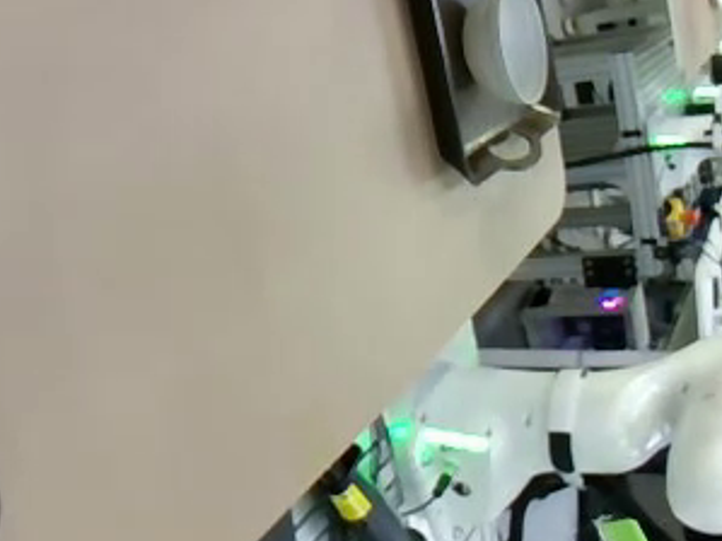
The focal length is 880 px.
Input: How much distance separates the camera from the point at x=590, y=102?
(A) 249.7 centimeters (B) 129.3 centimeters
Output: A
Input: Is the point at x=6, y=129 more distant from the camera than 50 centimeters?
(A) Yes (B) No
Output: B
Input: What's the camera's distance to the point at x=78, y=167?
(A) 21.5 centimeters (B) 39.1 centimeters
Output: B
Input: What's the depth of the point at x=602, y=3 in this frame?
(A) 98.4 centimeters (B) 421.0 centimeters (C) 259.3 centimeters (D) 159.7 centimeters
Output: B
